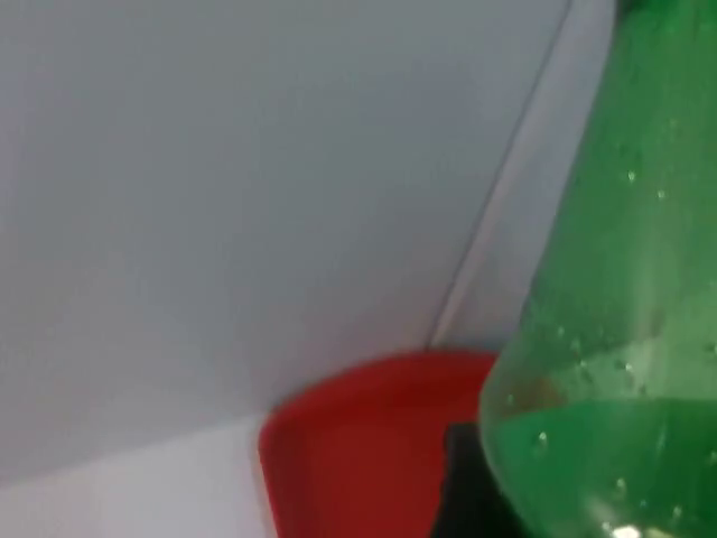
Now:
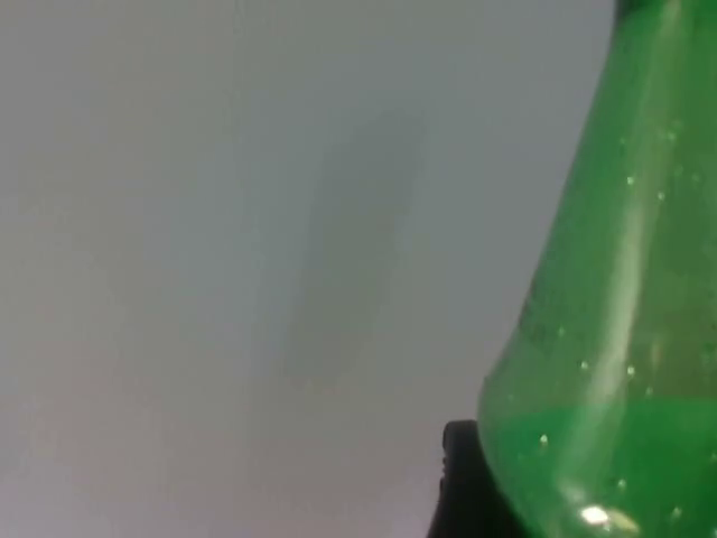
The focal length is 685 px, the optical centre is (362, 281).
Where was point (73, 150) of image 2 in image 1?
out of view
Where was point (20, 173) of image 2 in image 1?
out of view
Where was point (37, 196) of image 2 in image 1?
out of view
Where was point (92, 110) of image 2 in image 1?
out of view
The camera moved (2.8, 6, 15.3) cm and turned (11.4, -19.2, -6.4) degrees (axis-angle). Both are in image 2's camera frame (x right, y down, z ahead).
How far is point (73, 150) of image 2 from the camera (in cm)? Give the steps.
Match in image 1: out of view, so can't triangulate
Depth by eye ≈ 22.8 cm
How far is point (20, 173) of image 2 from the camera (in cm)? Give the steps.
Match in image 1: out of view, so can't triangulate
Depth by eye ≈ 23.0 cm
